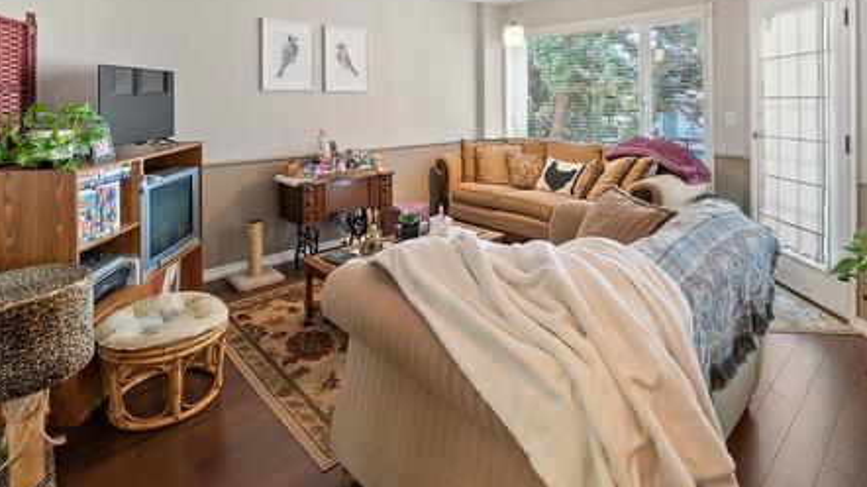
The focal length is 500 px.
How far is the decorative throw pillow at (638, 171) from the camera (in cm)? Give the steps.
Endpoints: (648, 157), (626, 190)
Actual size ≈ 30.7 cm
Size in the image = √((648 - 626)² + (190 - 157)²) = 40 px
Depth = focal length × actual size / size in the image = 500 × 30.7 / 40 = 383.8 cm
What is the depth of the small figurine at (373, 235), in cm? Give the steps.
Endpoints: (377, 211), (367, 255)
Actual size ≈ 27.0 cm
Size in the image = √((377 - 367)² + (255 - 211)²) = 45 px
Depth = focal length × actual size / size in the image = 500 × 27.0 / 45 = 300.0 cm
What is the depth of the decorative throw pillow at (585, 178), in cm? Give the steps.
Endpoints: (599, 158), (578, 199)
Actual size ≈ 39.1 cm
Size in the image = √((599 - 578)² + (199 - 158)²) = 46 px
Depth = focal length × actual size / size in the image = 500 × 39.1 / 46 = 425.0 cm
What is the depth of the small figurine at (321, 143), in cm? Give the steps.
Endpoints: (321, 129), (320, 161)
Actual size ≈ 27.8 cm
Size in the image = √((321 - 320)² + (161 - 129)²) = 32 px
Depth = focal length × actual size / size in the image = 500 × 27.8 / 32 = 434.4 cm
